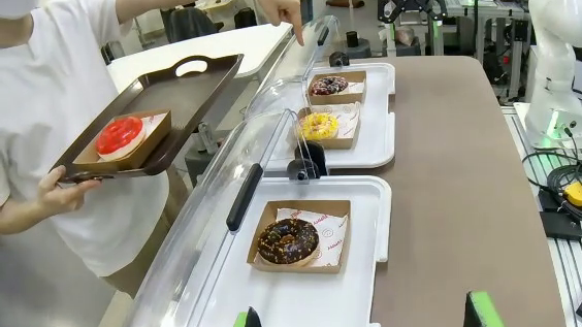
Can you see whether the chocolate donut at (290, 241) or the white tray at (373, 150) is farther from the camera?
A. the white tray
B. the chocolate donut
A

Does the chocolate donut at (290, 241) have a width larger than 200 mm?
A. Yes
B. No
B

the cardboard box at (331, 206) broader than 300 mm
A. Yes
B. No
B

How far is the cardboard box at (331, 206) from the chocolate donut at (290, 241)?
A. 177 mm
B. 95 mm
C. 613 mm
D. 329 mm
B

